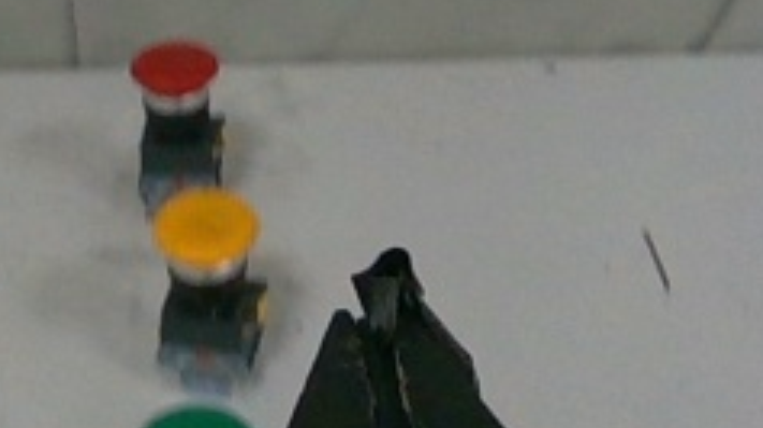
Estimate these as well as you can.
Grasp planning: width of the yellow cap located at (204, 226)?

I'd put it at 3.7 centimetres.

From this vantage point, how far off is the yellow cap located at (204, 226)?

Depth: 46.2 centimetres.

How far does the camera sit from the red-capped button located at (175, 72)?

I'd say 55.2 centimetres.

